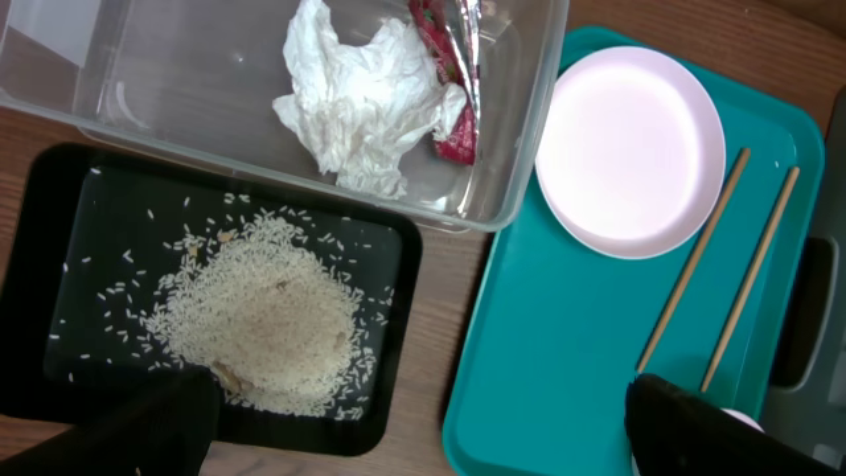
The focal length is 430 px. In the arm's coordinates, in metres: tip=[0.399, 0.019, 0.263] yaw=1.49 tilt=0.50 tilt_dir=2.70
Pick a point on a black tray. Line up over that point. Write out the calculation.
Black tray: at (72, 229)
Spot straight below the gripper: (362, 281)
Error right in the picture: about -0.217 m
Error up in the picture: about 0.042 m
Picture right, in the arm's axes = (cos(yaw), sin(yaw)) = (cos(1.49), sin(1.49)) = (0.081, 0.997)
Picture up, in the arm's axes = (-sin(yaw), cos(yaw)) = (-0.997, 0.081)
Move = error right * picture right + error up * picture up = -0.217 * (0.081, 0.997) + 0.042 * (-0.997, 0.081) = (-0.059, -0.213) m
Target = tip + move = (0.399, 0.019) + (-0.059, -0.213) = (0.340, -0.194) m
Length of the move = sqrt((-0.059)^2 + (-0.213)^2) = 0.221 m
Lined up before the move (within 0.02 m)? 0.221 >= 0.02, so no
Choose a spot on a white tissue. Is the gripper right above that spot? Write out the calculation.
White tissue: at (368, 101)
Spot straight below the gripper: (362, 281)
Error right in the picture: about 0.002 m
Error up in the picture: about 0.141 m
Picture right, in the arm's axes = (cos(yaw), sin(yaw)) = (cos(1.49), sin(1.49)) = (0.081, 0.997)
Picture up, in the arm's axes = (-sin(yaw), cos(yaw)) = (-0.997, 0.081)
Move = error right * picture right + error up * picture up = 0.002 * (0.081, 0.997) + 0.141 * (-0.997, 0.081) = (-0.140, 0.013) m
Target = tip + move = (0.399, 0.019) + (-0.140, 0.013) = (0.259, 0.032) m
Length of the move = sqrt((-0.140)^2 + 0.013^2) = 0.141 m
Lined up (within 0.02 m)? 0.141 >= 0.02, so no
